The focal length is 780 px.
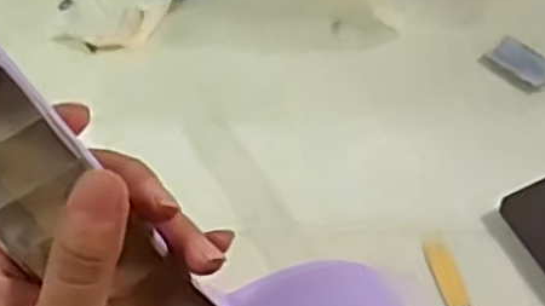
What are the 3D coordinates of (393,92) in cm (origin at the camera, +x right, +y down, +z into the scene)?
(12.6, -6.3, 81.5)

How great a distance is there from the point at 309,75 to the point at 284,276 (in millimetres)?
515

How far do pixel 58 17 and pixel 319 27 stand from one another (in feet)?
0.977

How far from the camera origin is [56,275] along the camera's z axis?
0.753 ft

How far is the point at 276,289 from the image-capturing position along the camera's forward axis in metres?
0.354

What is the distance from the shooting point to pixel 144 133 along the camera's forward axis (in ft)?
2.522

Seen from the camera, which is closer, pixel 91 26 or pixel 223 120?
pixel 223 120

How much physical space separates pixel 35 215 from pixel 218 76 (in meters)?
0.599

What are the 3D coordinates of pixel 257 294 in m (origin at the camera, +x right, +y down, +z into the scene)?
(-0.007, 0.063, 0.350)

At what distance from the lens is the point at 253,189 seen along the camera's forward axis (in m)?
0.735

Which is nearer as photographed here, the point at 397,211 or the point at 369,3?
the point at 397,211

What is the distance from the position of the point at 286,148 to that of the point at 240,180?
0.064 metres

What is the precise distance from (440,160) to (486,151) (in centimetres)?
4.2

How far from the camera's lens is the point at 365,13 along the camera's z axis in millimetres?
871

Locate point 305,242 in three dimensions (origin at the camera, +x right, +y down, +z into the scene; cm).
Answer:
(3.0, 8.0, 69.9)

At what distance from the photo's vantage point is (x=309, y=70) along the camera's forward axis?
85.7 centimetres

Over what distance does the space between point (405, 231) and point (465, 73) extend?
212 millimetres

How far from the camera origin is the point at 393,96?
81.1 centimetres

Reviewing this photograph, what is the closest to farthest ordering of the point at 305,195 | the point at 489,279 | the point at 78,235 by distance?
1. the point at 78,235
2. the point at 489,279
3. the point at 305,195

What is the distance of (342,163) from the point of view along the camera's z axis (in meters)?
0.751

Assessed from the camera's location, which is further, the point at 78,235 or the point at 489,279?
the point at 489,279

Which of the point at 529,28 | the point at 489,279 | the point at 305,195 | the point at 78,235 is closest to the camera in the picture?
the point at 78,235

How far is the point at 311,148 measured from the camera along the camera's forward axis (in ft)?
2.528
